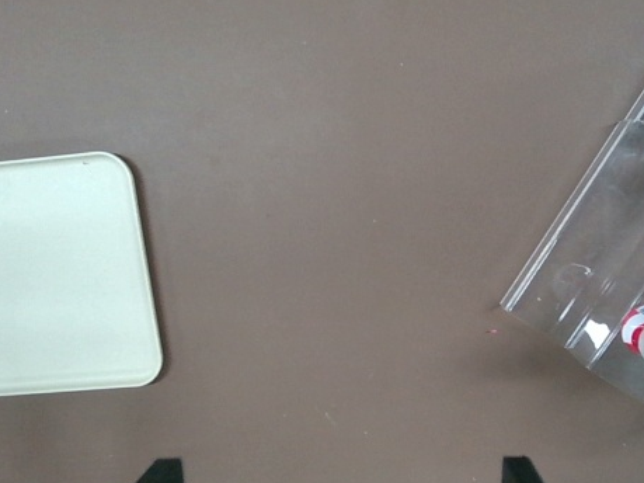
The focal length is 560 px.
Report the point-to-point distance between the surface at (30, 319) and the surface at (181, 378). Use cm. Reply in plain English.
Approximately 17.9 centimetres.
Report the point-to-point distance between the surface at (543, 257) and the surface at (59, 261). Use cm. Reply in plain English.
Approximately 52.3 centimetres.
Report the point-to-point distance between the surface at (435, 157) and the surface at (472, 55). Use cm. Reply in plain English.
Approximately 10.5 centimetres.
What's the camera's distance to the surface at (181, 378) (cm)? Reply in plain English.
Approximately 64.3 centimetres.
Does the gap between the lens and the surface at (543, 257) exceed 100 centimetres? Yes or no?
no
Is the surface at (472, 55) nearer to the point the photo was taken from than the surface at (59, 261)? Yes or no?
yes
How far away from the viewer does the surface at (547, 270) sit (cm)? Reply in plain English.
Estimated at 56.1 centimetres.
